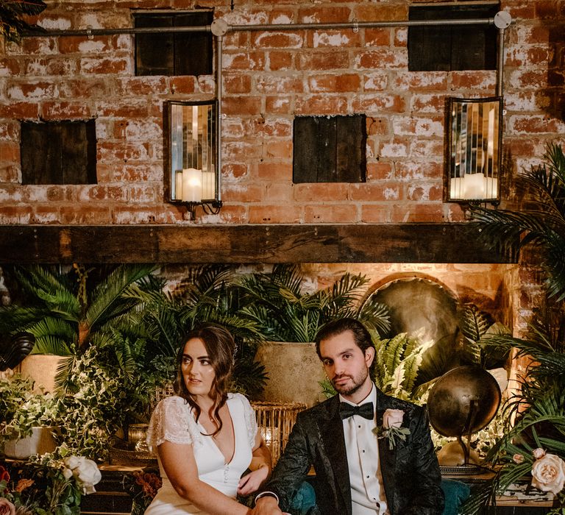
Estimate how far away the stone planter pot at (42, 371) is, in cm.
395.5
